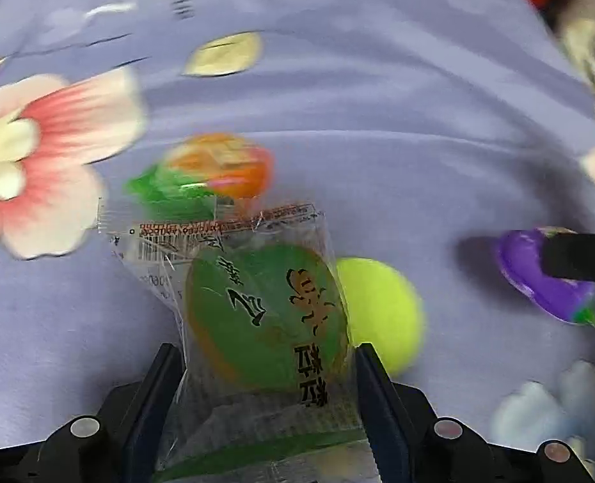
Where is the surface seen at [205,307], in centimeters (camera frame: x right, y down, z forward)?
(-2.1, 1.5, 8.8)

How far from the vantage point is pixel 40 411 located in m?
0.120

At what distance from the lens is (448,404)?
166 millimetres

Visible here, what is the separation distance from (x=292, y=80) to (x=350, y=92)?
41 mm

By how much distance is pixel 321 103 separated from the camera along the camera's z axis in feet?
0.760

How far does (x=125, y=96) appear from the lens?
0.181 metres

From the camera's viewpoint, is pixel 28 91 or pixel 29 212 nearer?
pixel 29 212

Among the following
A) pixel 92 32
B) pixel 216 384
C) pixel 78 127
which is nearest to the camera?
pixel 216 384

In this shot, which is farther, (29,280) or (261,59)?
(261,59)

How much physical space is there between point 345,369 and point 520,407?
0.476 ft

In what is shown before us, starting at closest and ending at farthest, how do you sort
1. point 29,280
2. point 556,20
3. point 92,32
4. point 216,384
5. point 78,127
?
point 216,384 < point 29,280 < point 78,127 < point 92,32 < point 556,20

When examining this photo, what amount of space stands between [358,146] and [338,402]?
0.168m

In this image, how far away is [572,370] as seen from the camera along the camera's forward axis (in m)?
0.194

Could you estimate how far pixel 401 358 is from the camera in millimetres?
161

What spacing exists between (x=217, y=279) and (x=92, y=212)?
4.38 inches

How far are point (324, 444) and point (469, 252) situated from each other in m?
0.161

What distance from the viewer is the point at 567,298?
146 mm

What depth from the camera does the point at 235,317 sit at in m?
0.087

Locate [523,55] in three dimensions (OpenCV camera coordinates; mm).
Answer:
(242, -196, 333)

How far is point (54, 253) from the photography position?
15.3cm

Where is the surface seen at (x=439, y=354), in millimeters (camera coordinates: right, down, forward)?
(70, 54, 178)

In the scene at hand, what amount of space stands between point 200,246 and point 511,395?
0.588 feet
